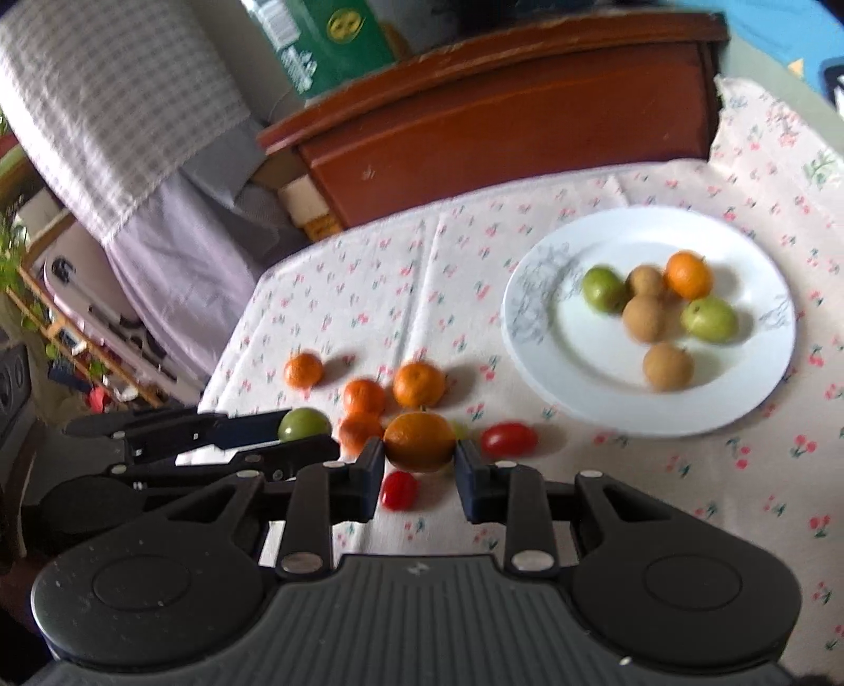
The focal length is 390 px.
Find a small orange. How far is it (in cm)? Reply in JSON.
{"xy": [420, 441], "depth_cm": 14.0}
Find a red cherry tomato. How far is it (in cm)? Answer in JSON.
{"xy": [508, 439], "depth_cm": 20.0}
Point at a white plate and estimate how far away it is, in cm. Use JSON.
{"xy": [575, 355], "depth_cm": 22.5}
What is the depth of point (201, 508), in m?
0.07
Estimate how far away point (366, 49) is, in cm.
27.0
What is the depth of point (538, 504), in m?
0.08
